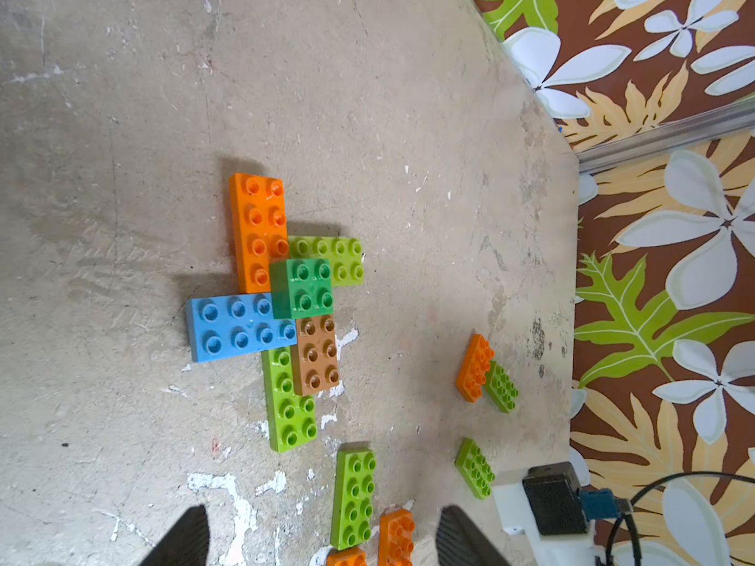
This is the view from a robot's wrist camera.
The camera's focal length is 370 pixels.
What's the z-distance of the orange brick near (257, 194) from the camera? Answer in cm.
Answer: 21.3cm from the camera.
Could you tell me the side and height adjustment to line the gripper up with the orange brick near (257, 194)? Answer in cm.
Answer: 4.1cm left and 5.3cm up, then it's aligned.
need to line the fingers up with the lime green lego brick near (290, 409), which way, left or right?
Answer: Left, judging by the image.
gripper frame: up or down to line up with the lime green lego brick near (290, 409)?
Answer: Move down.
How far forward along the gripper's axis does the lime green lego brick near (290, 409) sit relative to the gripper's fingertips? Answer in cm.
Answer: 12.4cm or so.
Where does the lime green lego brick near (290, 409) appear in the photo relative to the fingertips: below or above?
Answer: In the photo, the lime green lego brick near (290, 409) is above the fingertips.
